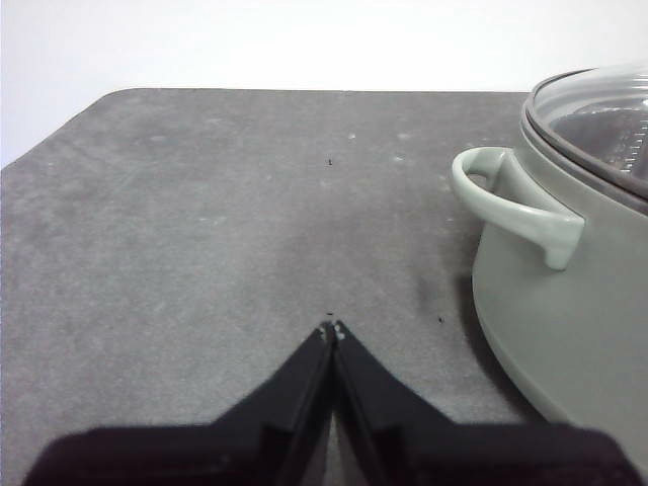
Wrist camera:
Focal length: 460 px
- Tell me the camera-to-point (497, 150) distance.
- About 234 millimeters from the camera.
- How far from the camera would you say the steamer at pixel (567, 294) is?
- 191 millimeters or so.
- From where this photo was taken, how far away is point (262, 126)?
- Depth: 600 millimeters.
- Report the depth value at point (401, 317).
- Looks like 308 millimeters.
